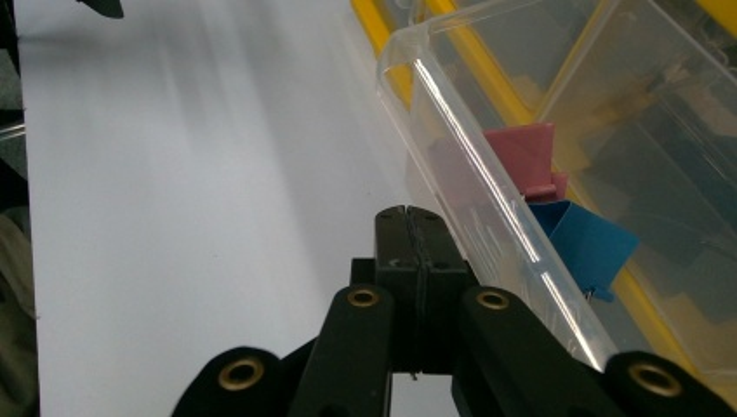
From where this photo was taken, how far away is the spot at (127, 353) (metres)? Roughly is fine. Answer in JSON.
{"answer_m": 0.26}
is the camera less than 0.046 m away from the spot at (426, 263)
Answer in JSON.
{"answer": false}
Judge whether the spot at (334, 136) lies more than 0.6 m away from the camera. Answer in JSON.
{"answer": false}
